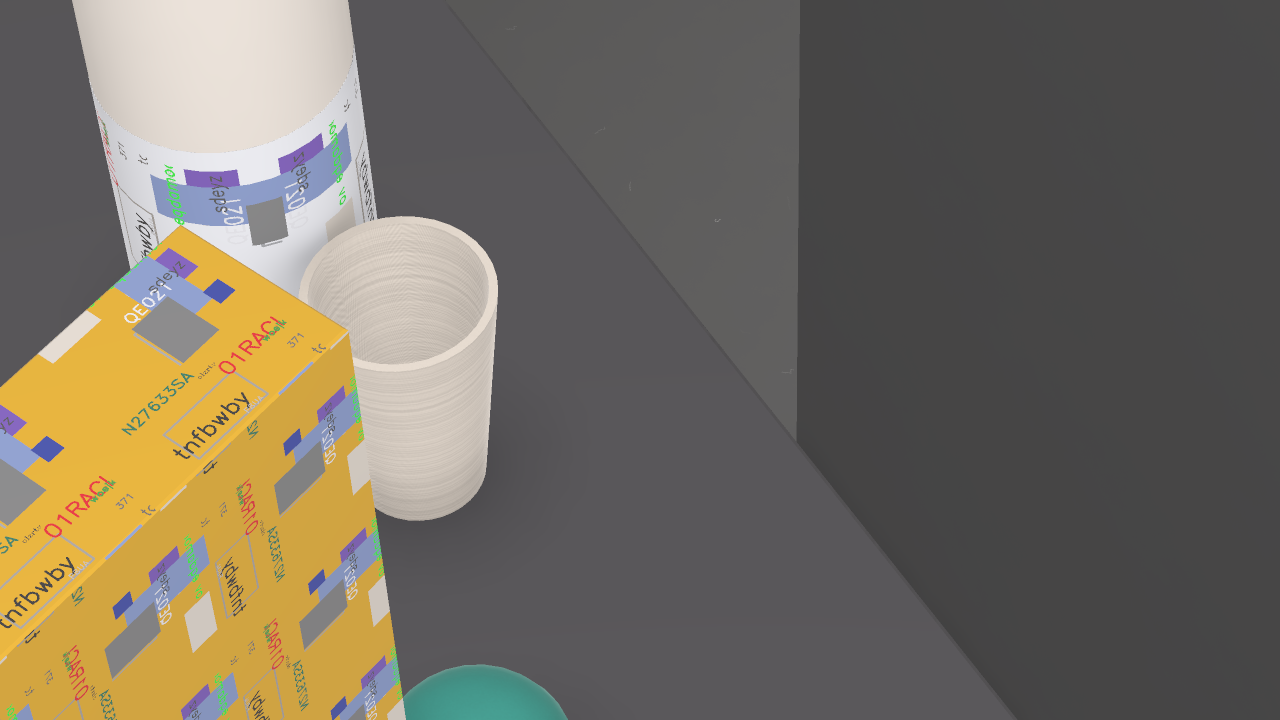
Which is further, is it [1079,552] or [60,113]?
[1079,552]

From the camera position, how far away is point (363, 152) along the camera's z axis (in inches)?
48.97

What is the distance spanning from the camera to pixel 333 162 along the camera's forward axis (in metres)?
1.219

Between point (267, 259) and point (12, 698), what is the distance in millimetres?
346

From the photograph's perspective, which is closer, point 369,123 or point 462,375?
point 462,375

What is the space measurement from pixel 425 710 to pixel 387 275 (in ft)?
0.558

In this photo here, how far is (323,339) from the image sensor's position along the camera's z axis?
3.123 feet

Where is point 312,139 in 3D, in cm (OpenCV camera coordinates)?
(-10.7, -7.2, 120.1)

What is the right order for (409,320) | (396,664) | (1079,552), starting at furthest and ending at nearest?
1. (1079,552)
2. (409,320)
3. (396,664)

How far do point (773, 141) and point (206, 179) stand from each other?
52.53 inches

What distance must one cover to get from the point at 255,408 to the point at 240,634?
80 mm

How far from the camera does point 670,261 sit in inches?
96.27

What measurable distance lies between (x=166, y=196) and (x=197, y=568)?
11.12 inches

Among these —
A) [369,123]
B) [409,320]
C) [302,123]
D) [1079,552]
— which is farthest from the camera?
[1079,552]

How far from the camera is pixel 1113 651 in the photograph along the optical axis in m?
2.021

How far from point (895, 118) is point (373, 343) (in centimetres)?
73.6

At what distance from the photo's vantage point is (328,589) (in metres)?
1.019

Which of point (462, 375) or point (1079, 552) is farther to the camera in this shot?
point (1079, 552)

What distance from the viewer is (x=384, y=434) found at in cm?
123.7

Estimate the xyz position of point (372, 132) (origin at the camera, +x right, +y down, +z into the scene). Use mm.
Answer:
(-102, -87, 1397)

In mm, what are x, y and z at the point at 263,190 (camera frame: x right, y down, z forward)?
(-124, -56, 1205)

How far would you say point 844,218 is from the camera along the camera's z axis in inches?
82.37

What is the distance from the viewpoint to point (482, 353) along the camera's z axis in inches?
48.10
